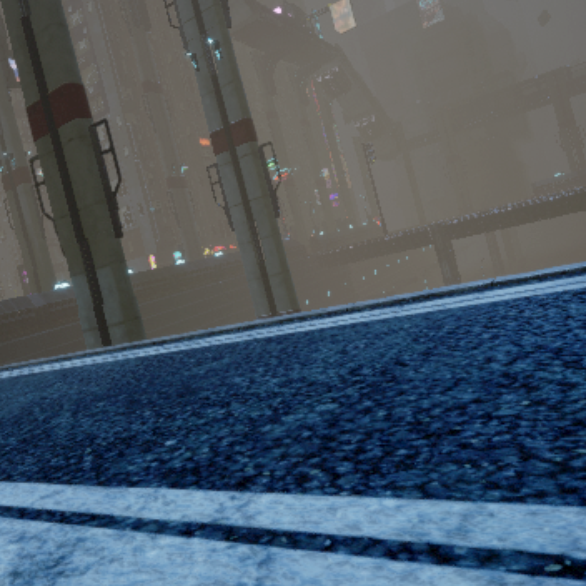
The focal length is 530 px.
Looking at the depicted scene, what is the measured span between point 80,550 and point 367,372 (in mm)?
1637

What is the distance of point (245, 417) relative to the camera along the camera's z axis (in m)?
2.39

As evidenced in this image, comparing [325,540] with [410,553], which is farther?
[325,540]

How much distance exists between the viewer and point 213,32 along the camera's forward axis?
23.7 m

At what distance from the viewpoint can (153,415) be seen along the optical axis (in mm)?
2764

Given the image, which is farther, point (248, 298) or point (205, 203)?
point (205, 203)

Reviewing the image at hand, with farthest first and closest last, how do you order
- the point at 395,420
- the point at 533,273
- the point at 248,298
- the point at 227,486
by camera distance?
1. the point at 248,298
2. the point at 533,273
3. the point at 395,420
4. the point at 227,486

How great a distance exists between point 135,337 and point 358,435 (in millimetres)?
14127

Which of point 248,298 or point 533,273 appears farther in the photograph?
point 248,298

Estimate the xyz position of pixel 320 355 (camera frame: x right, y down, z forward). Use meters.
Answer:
(0.14, 0.38, 3.38)

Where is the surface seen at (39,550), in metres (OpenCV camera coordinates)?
(-0.74, 0.74, 1.47)

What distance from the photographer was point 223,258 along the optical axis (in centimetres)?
4538

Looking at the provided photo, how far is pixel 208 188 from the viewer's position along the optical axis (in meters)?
61.9

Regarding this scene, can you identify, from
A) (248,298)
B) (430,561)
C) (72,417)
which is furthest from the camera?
(248,298)

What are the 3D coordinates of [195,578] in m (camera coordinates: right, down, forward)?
(-0.23, 0.64, 1.20)

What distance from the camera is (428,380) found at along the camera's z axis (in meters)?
2.37

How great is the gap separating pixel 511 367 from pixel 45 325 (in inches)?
1148

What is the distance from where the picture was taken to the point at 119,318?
49.4ft

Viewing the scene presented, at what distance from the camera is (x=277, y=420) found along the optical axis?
2.24m

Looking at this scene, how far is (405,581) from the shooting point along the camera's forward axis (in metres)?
1.08

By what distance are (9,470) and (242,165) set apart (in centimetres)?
2302

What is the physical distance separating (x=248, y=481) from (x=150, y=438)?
2.77ft

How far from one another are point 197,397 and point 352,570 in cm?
194
